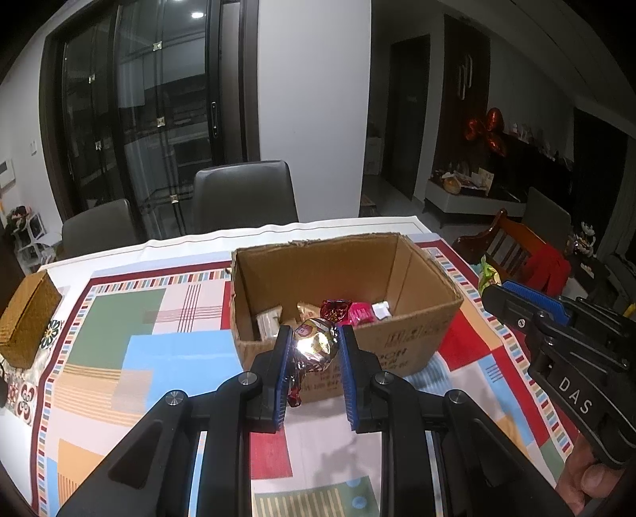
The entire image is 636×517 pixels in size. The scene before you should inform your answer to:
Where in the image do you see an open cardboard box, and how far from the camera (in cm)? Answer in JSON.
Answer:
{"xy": [413, 342], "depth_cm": 23.9}

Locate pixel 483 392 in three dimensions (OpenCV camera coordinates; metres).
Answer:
(0.259, 0.186, 0.274)

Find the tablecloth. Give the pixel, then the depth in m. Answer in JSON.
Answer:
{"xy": [131, 358], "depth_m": 0.308}

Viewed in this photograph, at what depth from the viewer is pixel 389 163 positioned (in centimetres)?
314.3

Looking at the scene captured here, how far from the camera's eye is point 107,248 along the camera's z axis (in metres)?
0.611

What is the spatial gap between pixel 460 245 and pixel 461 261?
0.224 meters

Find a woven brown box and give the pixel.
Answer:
(26, 318)

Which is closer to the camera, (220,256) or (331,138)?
(220,256)

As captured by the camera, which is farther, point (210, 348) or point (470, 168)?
point (470, 168)

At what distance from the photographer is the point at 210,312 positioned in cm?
40.3

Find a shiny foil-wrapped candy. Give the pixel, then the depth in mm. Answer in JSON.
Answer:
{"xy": [314, 346], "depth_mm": 105}

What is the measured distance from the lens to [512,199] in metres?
2.139

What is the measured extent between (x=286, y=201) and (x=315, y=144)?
0.561 meters

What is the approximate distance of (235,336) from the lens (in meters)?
0.185

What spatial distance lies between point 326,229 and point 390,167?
304.3 cm

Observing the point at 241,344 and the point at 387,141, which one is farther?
the point at 387,141

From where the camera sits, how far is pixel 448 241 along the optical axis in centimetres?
198.9

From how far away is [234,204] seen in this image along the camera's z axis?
0.838 m

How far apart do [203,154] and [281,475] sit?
58.72 inches

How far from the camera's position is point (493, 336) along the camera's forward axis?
13.86 inches

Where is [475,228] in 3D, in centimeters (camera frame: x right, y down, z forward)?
(171.6, -44.7, 219.3)
